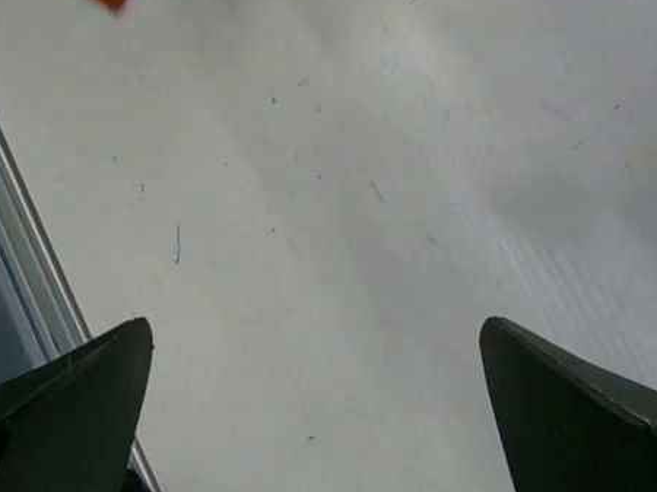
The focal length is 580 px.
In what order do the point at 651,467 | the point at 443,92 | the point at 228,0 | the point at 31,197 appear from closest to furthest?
the point at 651,467 → the point at 443,92 → the point at 228,0 → the point at 31,197

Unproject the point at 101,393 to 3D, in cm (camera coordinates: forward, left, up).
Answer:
(11.3, 4.5, -2.9)

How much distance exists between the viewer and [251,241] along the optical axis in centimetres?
31.2

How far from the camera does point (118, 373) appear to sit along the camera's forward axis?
12.2 cm

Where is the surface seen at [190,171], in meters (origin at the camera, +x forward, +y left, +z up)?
(0.330, 0.080, 0.043)

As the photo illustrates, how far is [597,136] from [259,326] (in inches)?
7.82

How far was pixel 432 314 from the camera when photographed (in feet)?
0.832

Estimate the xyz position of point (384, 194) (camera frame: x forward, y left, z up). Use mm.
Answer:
(256, -25, 23)

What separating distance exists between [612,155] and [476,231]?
58 millimetres

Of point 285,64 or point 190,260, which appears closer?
point 285,64

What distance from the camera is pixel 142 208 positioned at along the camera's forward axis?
1.197ft

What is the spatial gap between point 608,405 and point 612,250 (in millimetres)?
129

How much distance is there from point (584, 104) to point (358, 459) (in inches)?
7.91

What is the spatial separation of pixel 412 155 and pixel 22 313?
391 mm

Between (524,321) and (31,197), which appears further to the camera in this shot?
(31,197)

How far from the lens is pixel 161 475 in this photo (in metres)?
0.417

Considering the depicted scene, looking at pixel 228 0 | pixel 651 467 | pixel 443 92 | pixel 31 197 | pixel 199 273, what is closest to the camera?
pixel 651 467

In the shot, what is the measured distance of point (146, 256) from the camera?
37.2 centimetres

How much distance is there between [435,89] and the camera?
23.0 centimetres

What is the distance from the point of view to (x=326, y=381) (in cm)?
30.0

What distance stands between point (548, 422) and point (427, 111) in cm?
15.5

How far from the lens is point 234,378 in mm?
344

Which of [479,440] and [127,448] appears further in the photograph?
[479,440]
